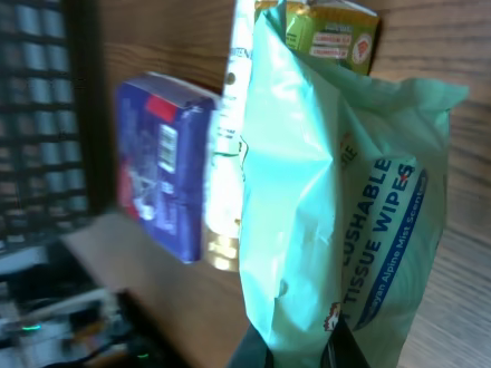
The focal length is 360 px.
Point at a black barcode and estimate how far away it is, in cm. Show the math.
Pixel: (167, 141)
Endpoints: (167, 169), (168, 126)
Apparent size = sqrt((168 - 167)**2 + (169 - 126)**2) = 43 px
Actual size ~ 3.2 cm
Depth = focal length * actual size / apparent size = 360 * 3.2 / 43 = 26.8 cm
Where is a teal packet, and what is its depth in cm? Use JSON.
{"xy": [358, 178], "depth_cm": 8.3}
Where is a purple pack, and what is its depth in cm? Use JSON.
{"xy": [164, 106], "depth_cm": 25.8}
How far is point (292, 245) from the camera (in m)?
0.068
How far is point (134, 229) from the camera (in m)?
0.493
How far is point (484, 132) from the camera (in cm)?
16.4
